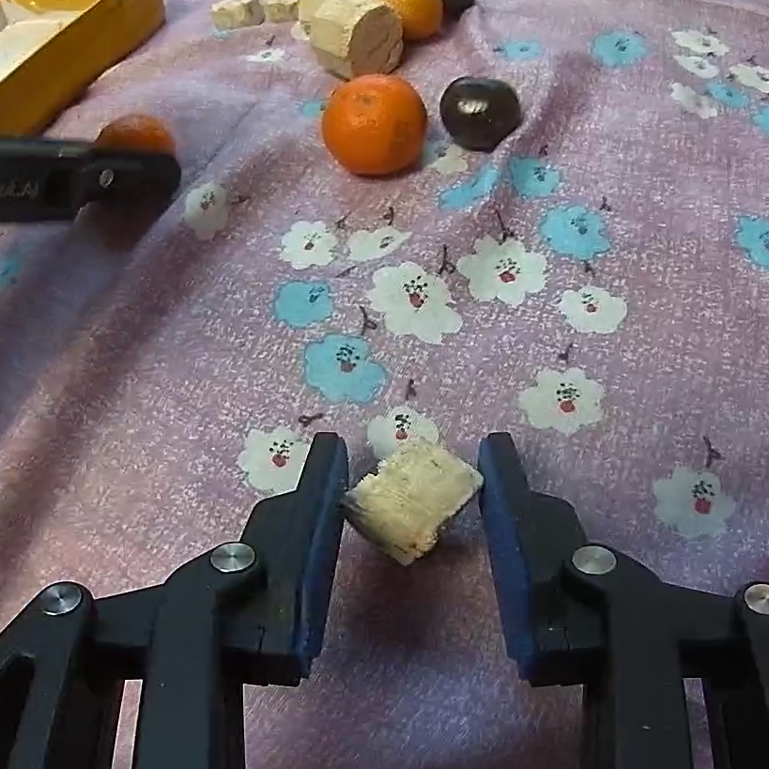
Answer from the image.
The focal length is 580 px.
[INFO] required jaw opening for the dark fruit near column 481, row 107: 3 cm.
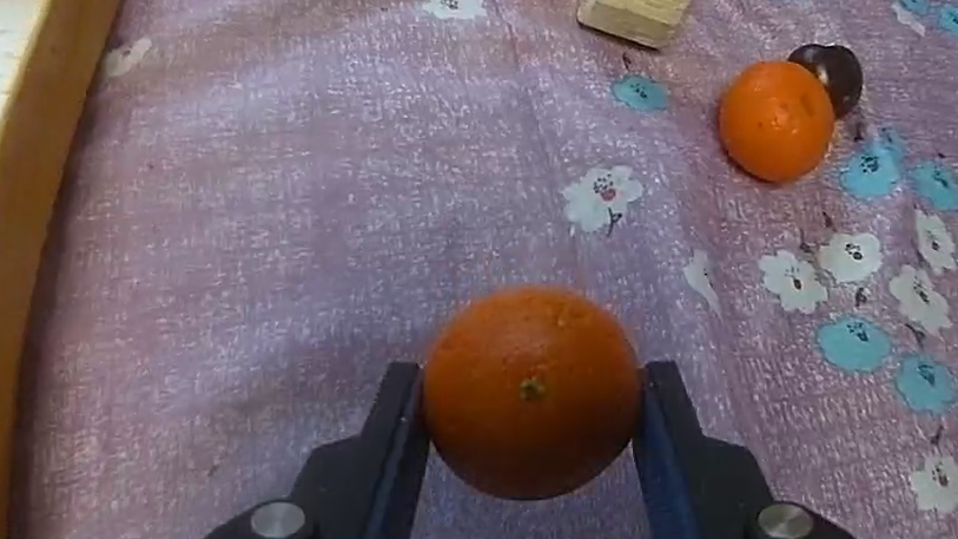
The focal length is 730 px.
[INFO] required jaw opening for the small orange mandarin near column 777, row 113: 3 cm.
